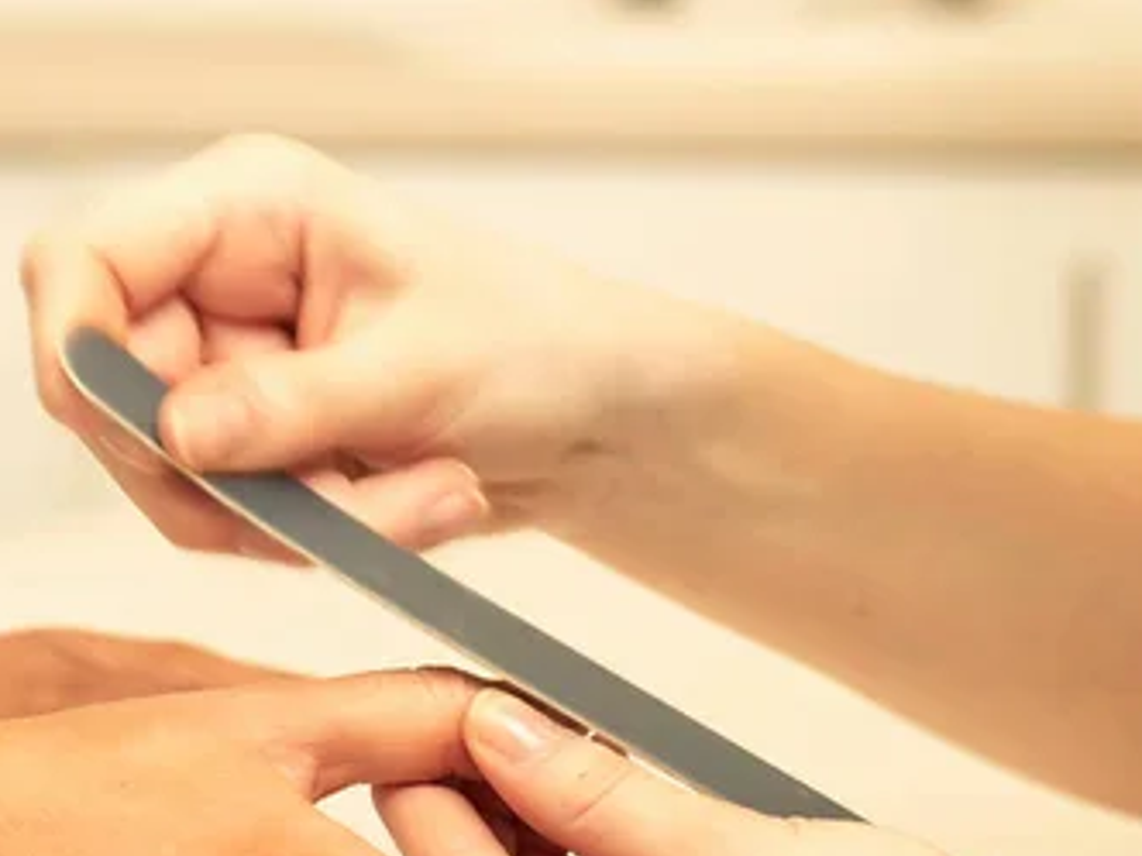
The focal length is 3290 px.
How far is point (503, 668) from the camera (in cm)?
55.9
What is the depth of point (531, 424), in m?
0.691
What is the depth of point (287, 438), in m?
0.608
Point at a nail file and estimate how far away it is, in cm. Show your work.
Pixel: (452, 606)
Opposite edges: (67, 366), (851, 819)
Span in the image = √((851 − 67)² + (819 − 366)²) = 905 px
Real span ≈ 15.5 cm
Distance from the camera = focal length × real span ÷ span in the image = 3290 × 15.5 ÷ 905 = 56.3 cm
